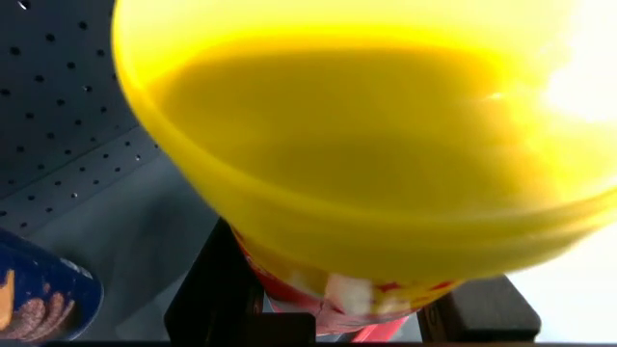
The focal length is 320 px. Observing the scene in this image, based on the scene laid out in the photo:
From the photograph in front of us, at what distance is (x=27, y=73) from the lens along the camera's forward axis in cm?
25.7

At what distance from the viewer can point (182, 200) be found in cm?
34.4

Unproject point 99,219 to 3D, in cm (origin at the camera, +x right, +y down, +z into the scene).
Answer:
(-23.1, 4.3, 33.4)

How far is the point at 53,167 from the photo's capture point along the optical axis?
30.9cm

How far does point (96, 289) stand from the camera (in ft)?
0.903

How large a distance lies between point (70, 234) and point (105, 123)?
123mm

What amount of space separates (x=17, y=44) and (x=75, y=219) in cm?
17.7

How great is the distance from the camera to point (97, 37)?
27.7 cm

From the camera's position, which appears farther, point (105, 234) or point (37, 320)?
point (105, 234)

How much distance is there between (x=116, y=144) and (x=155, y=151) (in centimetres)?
4.6

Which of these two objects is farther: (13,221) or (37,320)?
(13,221)

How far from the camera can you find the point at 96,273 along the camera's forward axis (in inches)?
11.70

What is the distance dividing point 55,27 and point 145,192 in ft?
0.570

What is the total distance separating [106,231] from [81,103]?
0.132 metres

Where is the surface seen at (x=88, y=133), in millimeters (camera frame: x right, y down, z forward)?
(-229, -47, 314)

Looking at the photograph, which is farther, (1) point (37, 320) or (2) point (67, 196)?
(2) point (67, 196)

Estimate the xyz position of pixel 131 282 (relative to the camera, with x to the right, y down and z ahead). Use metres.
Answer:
(-0.170, 0.097, 0.290)

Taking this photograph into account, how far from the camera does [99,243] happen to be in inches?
12.46

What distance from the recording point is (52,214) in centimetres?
33.1

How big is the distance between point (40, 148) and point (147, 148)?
9.9cm

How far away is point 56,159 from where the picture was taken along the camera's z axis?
0.306 m
